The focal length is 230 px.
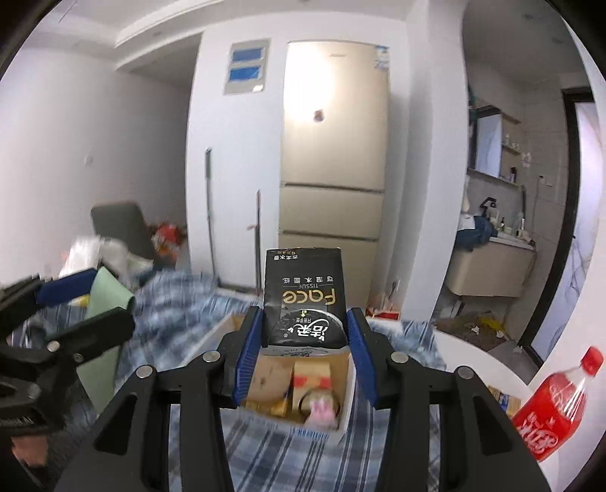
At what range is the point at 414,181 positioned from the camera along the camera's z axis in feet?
4.25

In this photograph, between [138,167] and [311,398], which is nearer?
[311,398]

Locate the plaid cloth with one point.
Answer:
(283, 461)

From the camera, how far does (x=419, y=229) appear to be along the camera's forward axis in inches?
47.00

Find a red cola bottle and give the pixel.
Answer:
(556,412)

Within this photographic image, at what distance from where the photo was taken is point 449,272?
1.30 meters

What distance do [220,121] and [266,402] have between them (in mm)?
1824

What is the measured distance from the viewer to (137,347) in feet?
1.07

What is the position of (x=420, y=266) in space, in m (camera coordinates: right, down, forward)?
(0.690, 0.079, 1.240)

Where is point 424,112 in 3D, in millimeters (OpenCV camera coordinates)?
(722, -828, 1056)

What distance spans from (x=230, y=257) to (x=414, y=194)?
4.822ft

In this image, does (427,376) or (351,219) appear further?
(351,219)

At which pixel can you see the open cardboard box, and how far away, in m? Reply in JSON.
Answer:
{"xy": [341, 397], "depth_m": 0.299}

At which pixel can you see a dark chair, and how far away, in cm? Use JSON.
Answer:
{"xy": [121, 227], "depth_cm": 84.6}

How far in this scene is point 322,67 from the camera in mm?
880

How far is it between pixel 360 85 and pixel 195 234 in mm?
1670

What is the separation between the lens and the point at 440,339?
1.390 ft

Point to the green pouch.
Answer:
(106, 303)

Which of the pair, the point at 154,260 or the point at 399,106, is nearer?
the point at 154,260

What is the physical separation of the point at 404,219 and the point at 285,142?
0.95 metres

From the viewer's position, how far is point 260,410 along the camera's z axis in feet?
0.83

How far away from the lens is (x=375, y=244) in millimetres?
1152
